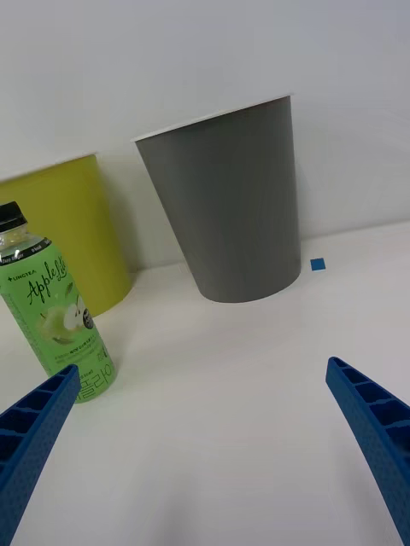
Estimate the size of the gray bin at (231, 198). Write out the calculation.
True span: about 22.5 cm
Edges: (212, 118), (264, 296)
Apparent span = sqrt((264 - 212)^2 + (296 - 118)^2) = 185 px
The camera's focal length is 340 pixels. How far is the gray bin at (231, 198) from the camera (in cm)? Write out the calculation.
Distance = focal length * true span / apparent span = 340 * 22.5 / 185 = 41.4 cm
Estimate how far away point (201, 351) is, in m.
0.37
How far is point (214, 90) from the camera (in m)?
0.50
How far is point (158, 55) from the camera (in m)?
0.49
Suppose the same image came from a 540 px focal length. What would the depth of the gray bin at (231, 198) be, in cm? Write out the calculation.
Distance = focal length * true span / apparent span = 540 * 22.5 / 185 = 65.7 cm
